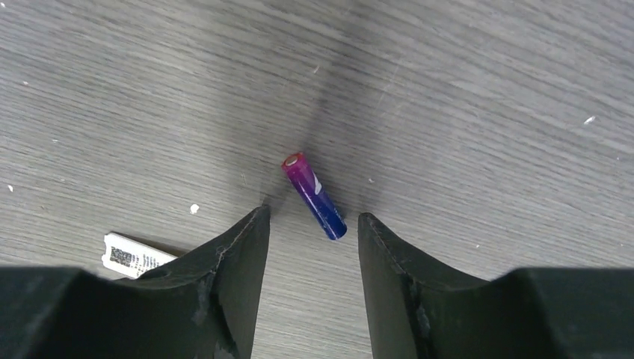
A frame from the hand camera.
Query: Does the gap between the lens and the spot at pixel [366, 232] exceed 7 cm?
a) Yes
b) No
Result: a) Yes
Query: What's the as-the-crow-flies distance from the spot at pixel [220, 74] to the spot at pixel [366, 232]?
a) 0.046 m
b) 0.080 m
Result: b) 0.080 m
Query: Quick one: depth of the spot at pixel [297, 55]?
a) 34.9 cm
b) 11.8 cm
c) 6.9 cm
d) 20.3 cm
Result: b) 11.8 cm
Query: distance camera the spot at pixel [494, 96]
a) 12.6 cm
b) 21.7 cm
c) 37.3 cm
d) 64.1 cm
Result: a) 12.6 cm
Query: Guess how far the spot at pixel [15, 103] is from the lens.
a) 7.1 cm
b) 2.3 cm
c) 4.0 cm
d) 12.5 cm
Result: d) 12.5 cm
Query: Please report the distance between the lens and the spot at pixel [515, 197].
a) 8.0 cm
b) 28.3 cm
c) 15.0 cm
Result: c) 15.0 cm
